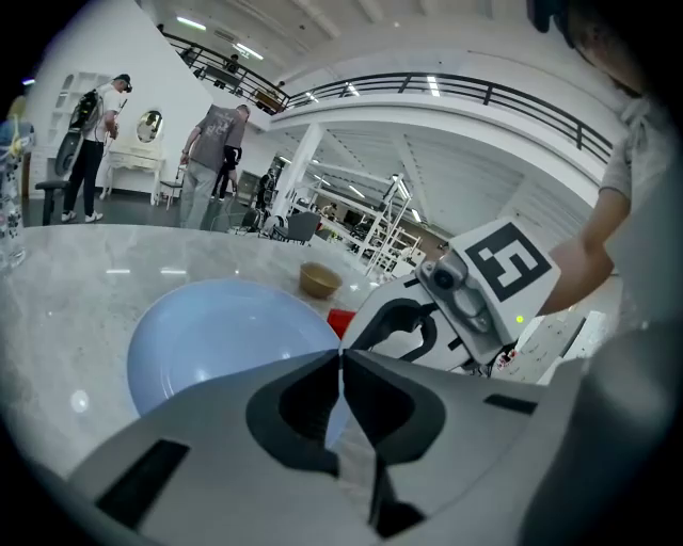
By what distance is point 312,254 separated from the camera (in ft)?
2.052

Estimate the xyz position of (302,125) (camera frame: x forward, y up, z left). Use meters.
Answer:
(2.466, 2.887, 0.743)

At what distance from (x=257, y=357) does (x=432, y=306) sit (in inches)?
8.09

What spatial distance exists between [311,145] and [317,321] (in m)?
3.230

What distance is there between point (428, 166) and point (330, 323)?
10.406 feet

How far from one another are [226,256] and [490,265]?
444 millimetres

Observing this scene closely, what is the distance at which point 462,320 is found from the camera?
0.107 m

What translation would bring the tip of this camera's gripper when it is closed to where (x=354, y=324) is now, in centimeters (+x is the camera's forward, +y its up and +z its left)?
(3.4, 0.4, -0.5)

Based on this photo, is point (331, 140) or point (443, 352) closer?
point (443, 352)

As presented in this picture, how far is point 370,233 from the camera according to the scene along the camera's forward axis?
1810 mm

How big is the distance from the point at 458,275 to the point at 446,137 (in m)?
2.189

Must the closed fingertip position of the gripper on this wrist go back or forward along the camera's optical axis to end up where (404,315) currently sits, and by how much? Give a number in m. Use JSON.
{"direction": "forward", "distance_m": 0.040}

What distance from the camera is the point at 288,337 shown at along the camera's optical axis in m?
0.221

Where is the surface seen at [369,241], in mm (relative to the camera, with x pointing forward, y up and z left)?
(1897, 361, -355)

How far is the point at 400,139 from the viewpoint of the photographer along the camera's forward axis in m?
1.881

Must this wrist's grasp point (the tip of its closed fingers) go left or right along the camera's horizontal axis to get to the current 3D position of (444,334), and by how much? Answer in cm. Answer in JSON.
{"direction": "right", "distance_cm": 7.6}

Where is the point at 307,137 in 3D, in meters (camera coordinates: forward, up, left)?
(2.306, 2.370, 0.570)

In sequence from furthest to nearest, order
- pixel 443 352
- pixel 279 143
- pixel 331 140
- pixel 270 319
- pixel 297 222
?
pixel 279 143 → pixel 331 140 → pixel 297 222 → pixel 270 319 → pixel 443 352

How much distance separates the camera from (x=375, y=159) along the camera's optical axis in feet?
10.249

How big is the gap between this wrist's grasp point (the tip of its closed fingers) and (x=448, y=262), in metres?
0.100

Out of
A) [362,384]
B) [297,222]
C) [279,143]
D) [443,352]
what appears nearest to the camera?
[362,384]

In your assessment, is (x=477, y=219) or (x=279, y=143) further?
(x=279, y=143)

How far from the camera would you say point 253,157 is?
11.934ft

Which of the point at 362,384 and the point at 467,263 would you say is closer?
the point at 362,384

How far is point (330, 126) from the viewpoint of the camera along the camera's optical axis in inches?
87.25

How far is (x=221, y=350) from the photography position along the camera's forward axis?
0.155 m

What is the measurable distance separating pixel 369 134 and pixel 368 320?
3.334 meters
